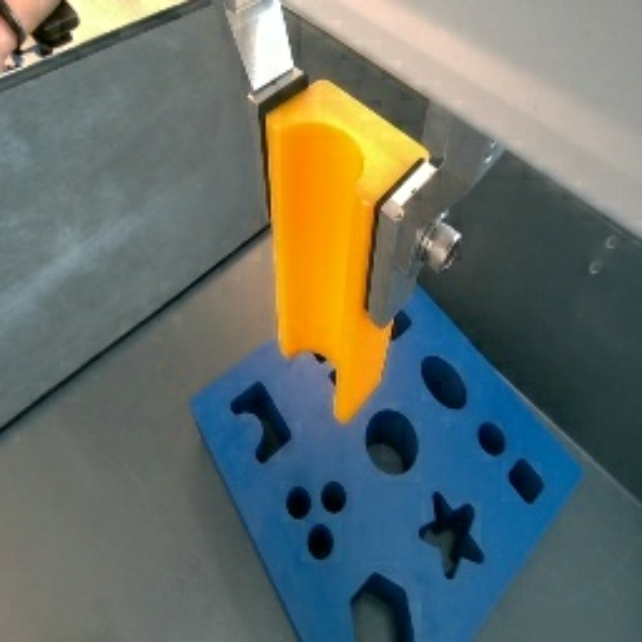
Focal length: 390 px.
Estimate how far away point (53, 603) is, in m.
0.299
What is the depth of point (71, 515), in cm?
32.9
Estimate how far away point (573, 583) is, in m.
0.315
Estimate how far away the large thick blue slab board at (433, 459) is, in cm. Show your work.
Actual size: about 24.2 cm
Opposite edges: (257, 545), (535, 411)
Size in pixels = sqrt((535 - 257)^2 + (545 - 411)^2) = 309 px
Depth = focal length * actual size / size in pixels = 390 * 24.2 / 309 = 30.5 cm
